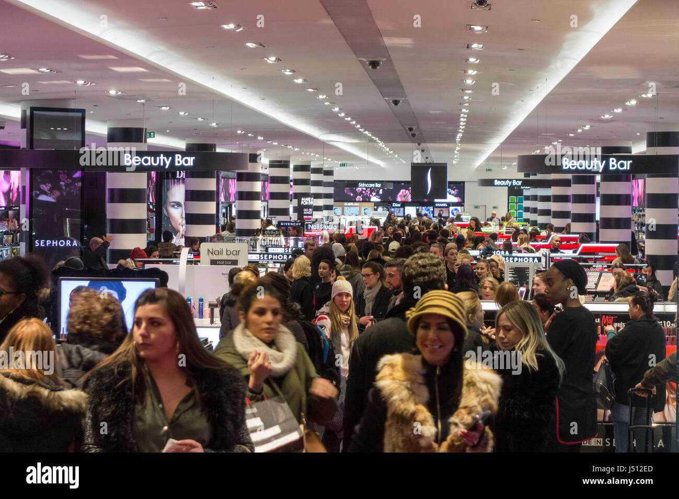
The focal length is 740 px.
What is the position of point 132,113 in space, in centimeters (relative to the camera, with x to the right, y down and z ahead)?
(-407, -268, 1448)

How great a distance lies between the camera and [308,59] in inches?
383

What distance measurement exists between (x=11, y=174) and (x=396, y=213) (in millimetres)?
24131

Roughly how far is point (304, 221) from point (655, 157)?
57.0ft

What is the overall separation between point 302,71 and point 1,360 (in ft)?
27.3

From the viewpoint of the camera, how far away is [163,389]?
2498 mm

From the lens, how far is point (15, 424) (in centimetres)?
274

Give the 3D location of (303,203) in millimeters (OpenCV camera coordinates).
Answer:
(-1542, -1992, 31734)

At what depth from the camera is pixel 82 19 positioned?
7684 mm

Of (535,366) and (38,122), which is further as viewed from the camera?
(38,122)

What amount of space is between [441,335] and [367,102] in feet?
38.5

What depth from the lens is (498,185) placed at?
33.4 m

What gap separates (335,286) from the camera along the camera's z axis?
5.57m

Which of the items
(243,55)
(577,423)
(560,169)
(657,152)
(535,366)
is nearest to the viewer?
(535,366)

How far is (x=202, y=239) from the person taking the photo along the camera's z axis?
834 inches

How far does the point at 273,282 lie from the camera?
4250mm

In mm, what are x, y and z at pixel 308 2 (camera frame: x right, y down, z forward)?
(-286, -2316, 6895)

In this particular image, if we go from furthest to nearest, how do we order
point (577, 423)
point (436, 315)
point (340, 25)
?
1. point (340, 25)
2. point (577, 423)
3. point (436, 315)

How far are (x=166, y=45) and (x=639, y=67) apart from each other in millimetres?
5827

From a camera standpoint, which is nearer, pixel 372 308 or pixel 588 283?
pixel 372 308

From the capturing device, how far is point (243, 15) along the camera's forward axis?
24.2 ft

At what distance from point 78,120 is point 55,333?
7986 mm

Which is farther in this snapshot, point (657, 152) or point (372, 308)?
point (657, 152)
